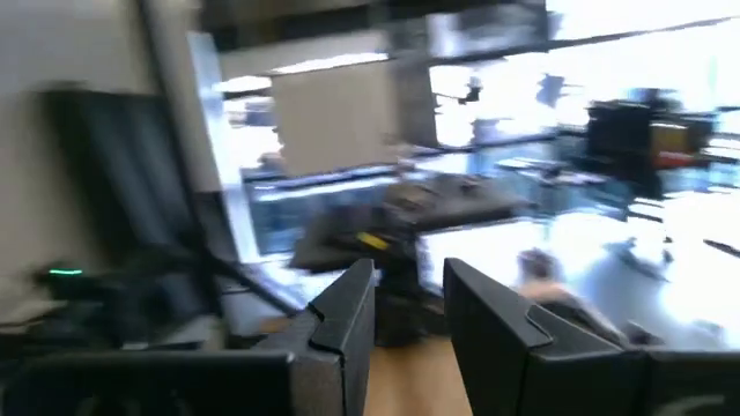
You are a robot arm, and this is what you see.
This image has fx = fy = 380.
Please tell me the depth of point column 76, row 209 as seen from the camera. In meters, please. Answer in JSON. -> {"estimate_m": 2.673}
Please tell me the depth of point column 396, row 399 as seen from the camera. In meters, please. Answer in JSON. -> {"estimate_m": 0.628}
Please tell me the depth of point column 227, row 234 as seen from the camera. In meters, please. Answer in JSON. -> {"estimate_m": 3.614}
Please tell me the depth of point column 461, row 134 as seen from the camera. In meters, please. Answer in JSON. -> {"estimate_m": 3.270}
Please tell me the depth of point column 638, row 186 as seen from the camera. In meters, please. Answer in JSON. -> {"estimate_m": 2.352}
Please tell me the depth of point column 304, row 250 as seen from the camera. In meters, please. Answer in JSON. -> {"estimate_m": 1.254}
